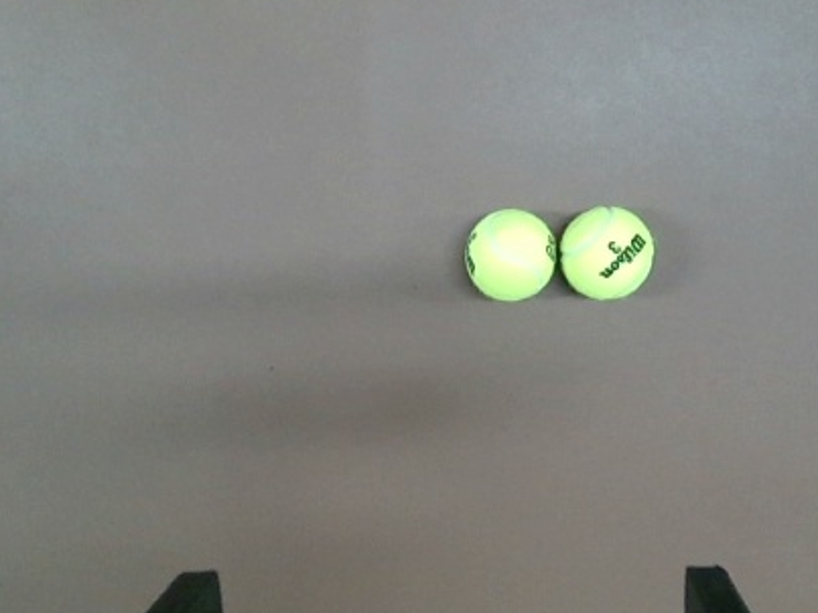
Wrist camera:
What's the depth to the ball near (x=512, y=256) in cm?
55.7

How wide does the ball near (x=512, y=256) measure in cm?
6.4

